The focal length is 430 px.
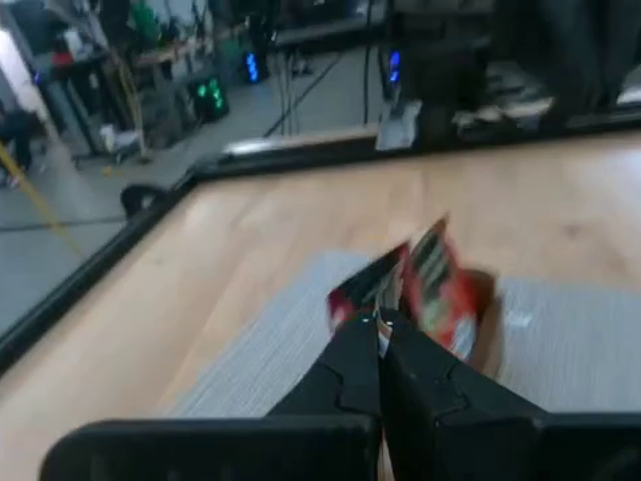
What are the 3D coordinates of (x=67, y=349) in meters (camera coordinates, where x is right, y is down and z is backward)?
(-0.218, 0.094, -0.373)

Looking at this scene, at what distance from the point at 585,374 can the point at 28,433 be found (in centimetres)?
36.1

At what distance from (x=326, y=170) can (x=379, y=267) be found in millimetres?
411

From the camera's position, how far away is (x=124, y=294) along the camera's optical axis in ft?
1.42

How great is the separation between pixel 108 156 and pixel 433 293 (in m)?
4.92

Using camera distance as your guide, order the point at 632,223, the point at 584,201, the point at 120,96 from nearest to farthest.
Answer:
the point at 632,223 → the point at 584,201 → the point at 120,96

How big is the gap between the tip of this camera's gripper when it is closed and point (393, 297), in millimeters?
89

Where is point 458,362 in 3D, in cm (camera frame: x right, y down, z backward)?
(2.3, 2.1, -7.2)

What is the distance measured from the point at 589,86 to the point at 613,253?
0.22m

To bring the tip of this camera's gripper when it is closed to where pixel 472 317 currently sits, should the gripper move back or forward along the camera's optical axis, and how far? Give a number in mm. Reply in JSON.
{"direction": "forward", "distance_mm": 115}

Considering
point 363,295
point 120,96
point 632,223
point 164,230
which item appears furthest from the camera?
point 120,96

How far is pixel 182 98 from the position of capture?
473.0cm

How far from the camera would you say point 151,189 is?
1.990ft

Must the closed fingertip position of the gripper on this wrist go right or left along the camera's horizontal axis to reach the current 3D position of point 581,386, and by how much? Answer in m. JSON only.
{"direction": "right", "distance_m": 0.134}

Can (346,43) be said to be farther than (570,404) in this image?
Yes

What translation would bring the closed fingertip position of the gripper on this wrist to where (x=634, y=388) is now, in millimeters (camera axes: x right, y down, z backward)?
(159, 60, -120)

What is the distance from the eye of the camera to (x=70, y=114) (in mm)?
4257

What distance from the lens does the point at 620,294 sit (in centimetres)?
29.1

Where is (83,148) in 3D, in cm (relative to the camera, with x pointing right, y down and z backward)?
(-243.2, -93.9, -445.9)

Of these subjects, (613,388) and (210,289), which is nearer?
(613,388)

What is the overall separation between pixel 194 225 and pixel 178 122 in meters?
4.57

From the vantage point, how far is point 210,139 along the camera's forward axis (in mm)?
4459

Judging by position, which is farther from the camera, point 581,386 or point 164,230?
point 164,230

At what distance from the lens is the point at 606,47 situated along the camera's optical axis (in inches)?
6.55

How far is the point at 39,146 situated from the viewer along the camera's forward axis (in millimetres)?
4376

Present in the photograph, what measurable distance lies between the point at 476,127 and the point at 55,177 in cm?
489.0

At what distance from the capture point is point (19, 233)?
3.26 m
